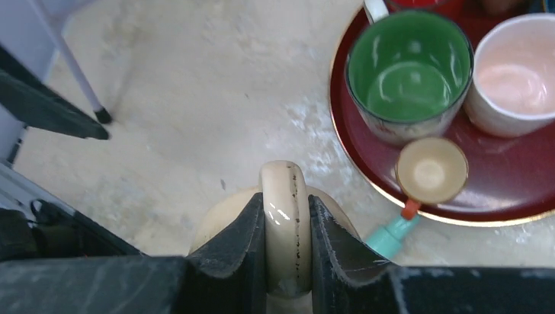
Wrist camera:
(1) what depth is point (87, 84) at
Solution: 508 millimetres
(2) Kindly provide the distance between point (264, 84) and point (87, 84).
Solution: 274 millimetres
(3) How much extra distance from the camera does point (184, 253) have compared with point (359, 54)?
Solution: 167 millimetres
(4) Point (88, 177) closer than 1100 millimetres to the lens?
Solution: yes
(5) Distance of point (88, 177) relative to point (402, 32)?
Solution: 521 millimetres
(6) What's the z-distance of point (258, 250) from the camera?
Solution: 84 millimetres
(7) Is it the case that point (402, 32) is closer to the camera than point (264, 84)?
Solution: yes
